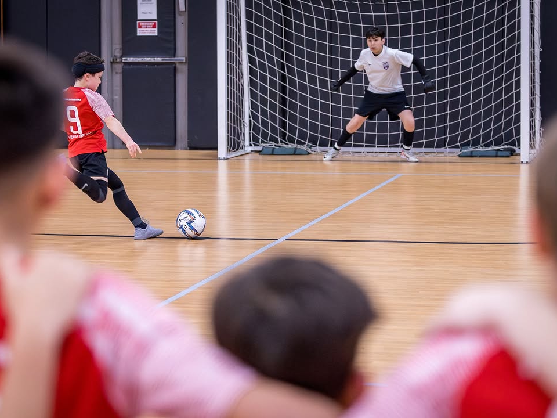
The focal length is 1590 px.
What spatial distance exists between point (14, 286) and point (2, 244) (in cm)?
6

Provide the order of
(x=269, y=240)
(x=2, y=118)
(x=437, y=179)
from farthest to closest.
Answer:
(x=437, y=179), (x=269, y=240), (x=2, y=118)

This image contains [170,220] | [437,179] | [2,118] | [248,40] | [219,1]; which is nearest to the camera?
[2,118]

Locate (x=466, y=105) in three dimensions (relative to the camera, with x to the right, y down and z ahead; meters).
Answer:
(2.50, -1.38, 21.14)

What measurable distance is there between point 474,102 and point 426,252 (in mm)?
13271

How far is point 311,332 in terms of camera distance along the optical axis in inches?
54.1

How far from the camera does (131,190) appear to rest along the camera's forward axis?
541 inches

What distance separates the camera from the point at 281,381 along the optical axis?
1426 mm

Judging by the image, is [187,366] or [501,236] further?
[501,236]

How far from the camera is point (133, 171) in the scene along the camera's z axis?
55.7 ft

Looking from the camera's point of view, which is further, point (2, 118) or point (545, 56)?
point (545, 56)

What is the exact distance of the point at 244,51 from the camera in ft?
67.8

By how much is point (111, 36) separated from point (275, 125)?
2.97m

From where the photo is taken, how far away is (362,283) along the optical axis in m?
1.63

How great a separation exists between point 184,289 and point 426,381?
5.16m

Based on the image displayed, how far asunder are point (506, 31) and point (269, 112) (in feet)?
11.5

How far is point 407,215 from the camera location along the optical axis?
10651mm

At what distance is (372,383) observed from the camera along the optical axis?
422cm

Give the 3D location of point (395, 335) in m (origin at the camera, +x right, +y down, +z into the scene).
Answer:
(0.38, 0.41, 5.16)

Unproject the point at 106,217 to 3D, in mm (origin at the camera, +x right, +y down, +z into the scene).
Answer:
(-1180, 62, 10893)

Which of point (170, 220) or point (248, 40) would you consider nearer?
point (170, 220)

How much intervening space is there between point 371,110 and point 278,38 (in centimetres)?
355

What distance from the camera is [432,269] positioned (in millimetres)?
7287
